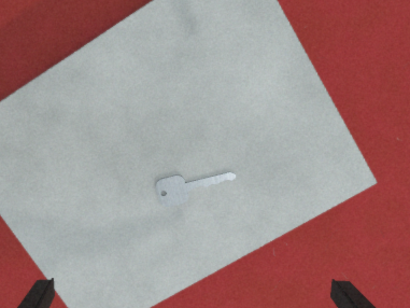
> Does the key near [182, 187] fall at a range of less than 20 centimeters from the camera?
no
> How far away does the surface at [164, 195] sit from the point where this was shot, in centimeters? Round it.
I'd say 25 centimeters.
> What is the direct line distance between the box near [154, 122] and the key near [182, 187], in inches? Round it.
approx 2 inches
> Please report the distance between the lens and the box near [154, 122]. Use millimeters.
Its depth is about 243 millimeters.
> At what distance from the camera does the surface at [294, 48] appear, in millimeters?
240 millimeters, roughly.
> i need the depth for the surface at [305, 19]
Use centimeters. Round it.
Estimated at 29 centimeters.
